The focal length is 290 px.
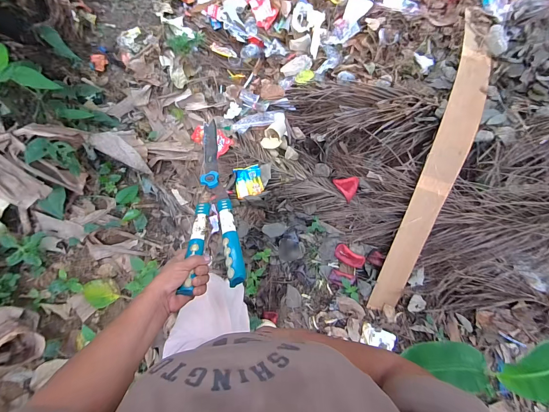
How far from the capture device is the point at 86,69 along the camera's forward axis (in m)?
1.453

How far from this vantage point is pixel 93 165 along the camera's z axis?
4.150 feet

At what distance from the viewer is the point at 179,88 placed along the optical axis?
1.534m

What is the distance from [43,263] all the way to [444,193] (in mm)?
1694

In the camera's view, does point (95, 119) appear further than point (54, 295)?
Yes

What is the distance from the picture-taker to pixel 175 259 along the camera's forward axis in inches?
20.15

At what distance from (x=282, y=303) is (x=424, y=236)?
0.690m

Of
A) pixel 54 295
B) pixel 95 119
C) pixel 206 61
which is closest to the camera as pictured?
pixel 54 295

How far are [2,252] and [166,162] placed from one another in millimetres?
730

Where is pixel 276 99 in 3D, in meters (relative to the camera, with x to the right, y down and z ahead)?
(0.011, -0.562, 1.533)

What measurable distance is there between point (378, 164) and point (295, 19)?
87.7 cm

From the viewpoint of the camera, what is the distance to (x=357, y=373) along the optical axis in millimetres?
280

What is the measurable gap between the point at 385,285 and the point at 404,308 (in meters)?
0.139

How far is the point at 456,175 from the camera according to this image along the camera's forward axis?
1.205 metres

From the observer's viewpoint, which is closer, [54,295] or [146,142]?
[54,295]

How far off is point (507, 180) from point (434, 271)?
1.800ft

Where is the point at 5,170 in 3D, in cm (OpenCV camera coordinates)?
(-103.7, -13.6, 111.4)

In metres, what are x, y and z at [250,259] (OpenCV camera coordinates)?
(-0.112, 0.247, 1.329)

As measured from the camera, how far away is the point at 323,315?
1.312m

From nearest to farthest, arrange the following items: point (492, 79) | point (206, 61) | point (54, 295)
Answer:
point (54, 295) → point (492, 79) → point (206, 61)

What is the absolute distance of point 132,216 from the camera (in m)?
1.268

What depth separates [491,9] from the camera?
1393 millimetres
